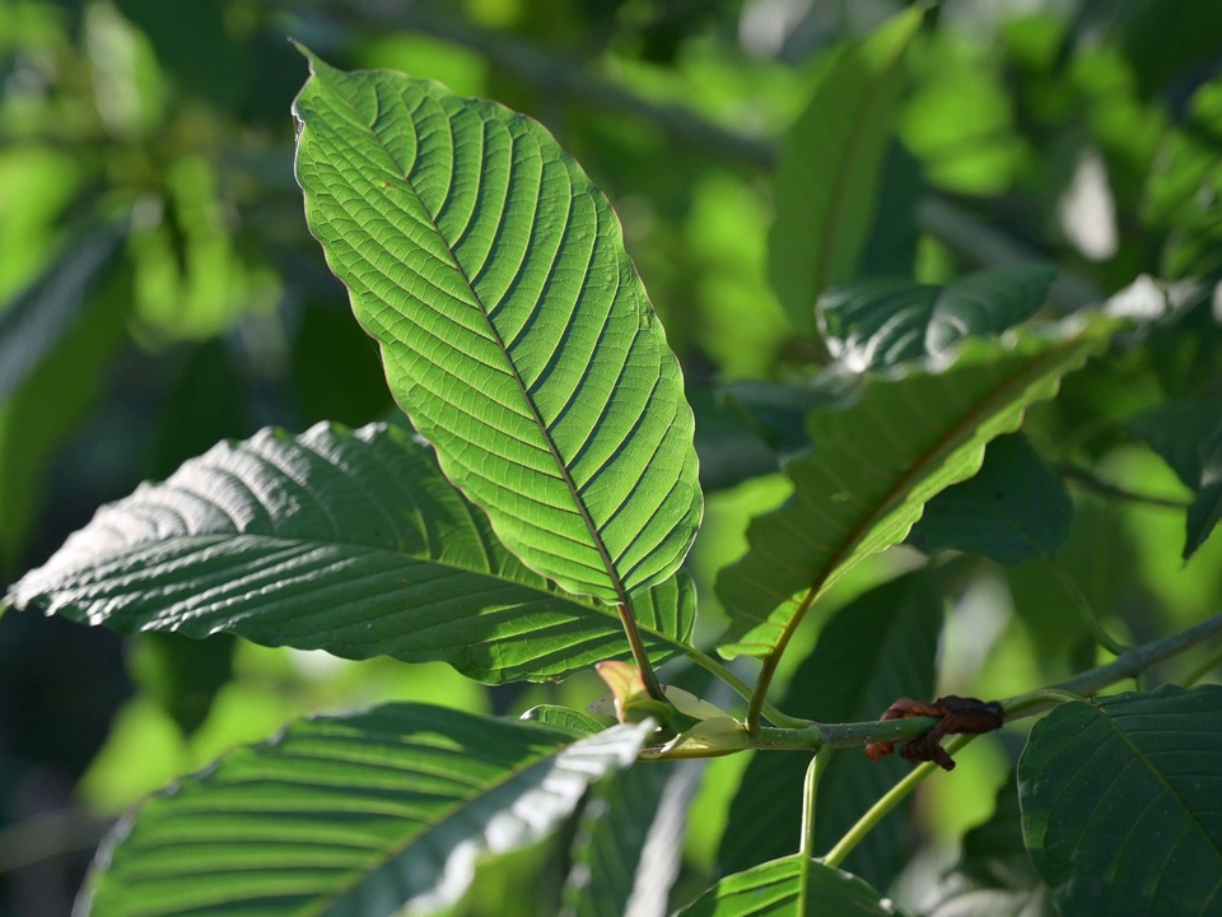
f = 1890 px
Input: From the spot at 341,455, how far is the green stem at 887,805?
A. 198 mm B. 282 mm C. 139 mm
Output: C. 139 mm
Input: Range to the withered leaf fragment at 946,726?
A. 574 mm B. 371 mm
Output: B. 371 mm
Input: Report the depth value at the green stem at 887,805.
A. 405 mm B. 600 mm
Output: A. 405 mm
Input: Can you tell how far the drooping leaf at 335,562 is from the camera?
A. 664 mm B. 390 mm
Output: B. 390 mm
Input: Estimate the camera's range to the spot at 362,247.
A. 358 mm B. 235 mm
Output: A. 358 mm
Input: distance from camera to the spot at 623,696?
A. 1086 mm B. 362 mm C. 627 mm
Output: B. 362 mm
